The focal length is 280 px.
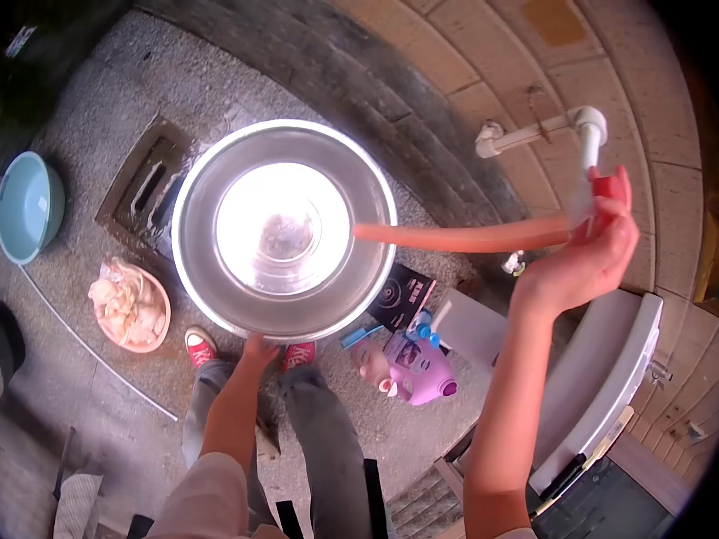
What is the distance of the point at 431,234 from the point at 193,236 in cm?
57.5

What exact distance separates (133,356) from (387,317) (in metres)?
0.886

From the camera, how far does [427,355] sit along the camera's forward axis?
0.809m

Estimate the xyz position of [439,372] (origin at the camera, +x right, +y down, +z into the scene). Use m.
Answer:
(0.240, 0.299, 0.748)

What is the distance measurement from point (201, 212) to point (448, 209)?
0.693 meters

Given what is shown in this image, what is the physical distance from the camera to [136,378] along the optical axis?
2.282ft

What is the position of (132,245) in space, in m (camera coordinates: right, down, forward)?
(-0.686, -0.082, 0.631)

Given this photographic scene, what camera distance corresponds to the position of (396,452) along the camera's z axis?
1.173 meters

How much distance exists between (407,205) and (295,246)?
1.270ft

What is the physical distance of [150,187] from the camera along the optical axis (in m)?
0.621

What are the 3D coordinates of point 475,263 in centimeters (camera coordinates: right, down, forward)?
(45.7, -2.5, 101.7)

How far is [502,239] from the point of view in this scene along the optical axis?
0.231 m

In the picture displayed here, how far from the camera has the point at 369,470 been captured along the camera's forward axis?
0.447 m

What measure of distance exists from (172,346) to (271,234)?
50.9cm

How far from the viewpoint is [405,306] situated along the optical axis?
750 millimetres

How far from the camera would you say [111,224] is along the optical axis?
0.584 meters

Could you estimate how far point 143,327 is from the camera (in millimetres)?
567
